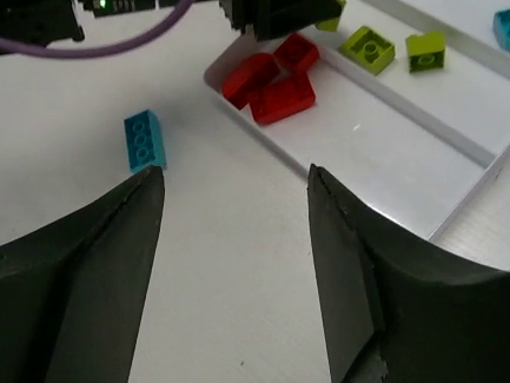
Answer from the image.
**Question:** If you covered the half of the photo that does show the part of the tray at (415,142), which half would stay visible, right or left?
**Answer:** Left.

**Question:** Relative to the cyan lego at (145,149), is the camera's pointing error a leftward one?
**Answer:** No.

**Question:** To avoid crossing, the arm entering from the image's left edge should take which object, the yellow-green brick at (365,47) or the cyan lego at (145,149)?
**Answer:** The cyan lego.

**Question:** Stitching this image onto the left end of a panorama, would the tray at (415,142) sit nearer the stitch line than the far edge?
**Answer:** Yes.

